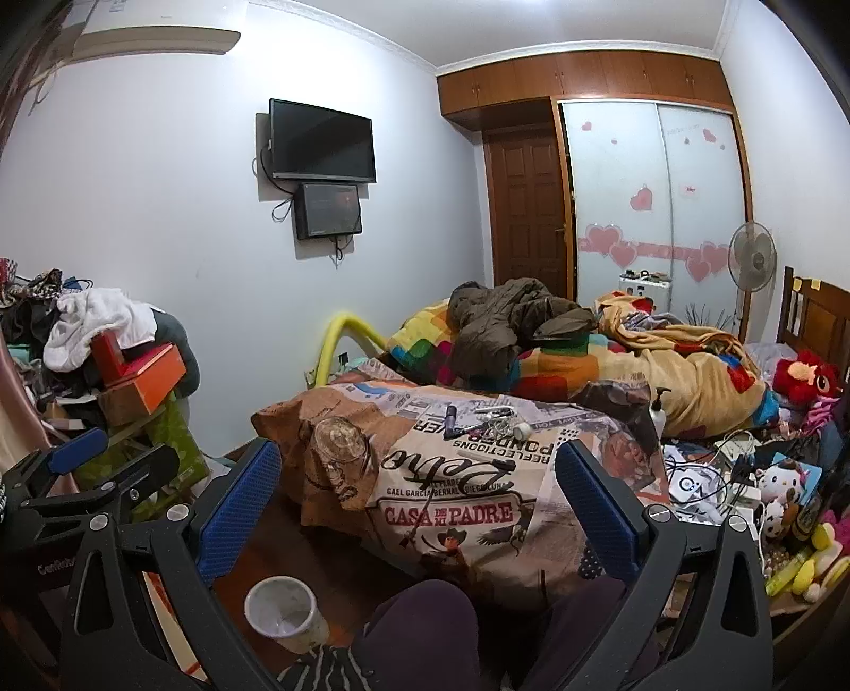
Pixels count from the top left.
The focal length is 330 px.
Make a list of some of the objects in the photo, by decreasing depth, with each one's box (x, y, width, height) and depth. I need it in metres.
- yellow foam tube: [316, 312, 70, 74], 1.759 m
- black flat-screen television: [269, 99, 107, 83], 1.324 m
- dark green jacket: [448, 279, 149, 102], 0.905 m

